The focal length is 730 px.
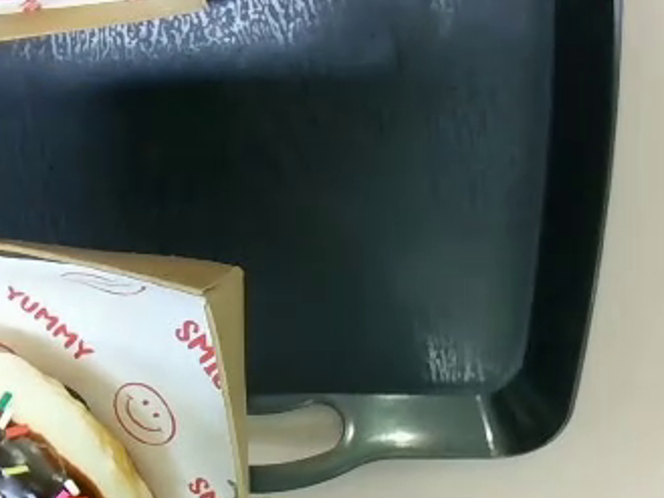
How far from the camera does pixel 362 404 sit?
335mm

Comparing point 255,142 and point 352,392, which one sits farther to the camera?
point 352,392

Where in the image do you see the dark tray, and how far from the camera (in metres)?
[394, 214], 0.303 metres

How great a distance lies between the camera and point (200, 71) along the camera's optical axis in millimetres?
279

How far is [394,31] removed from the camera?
274 mm

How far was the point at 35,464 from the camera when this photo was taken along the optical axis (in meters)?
0.14

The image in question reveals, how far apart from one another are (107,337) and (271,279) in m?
0.17

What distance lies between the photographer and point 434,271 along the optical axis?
31.2 cm

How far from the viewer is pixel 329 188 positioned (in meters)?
0.30

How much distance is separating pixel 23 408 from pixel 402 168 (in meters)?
0.19

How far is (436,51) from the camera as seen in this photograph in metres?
0.28

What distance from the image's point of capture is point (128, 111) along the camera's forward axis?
0.933ft

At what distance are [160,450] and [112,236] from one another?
0.17m

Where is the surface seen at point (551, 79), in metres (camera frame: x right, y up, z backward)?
(0.088, 0.069, -0.279)

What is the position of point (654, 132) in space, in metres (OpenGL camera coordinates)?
(0.137, 0.053, -0.290)

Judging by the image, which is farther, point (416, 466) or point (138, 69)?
point (416, 466)

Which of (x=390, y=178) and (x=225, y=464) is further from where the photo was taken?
(x=390, y=178)

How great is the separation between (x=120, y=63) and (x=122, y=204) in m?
0.06
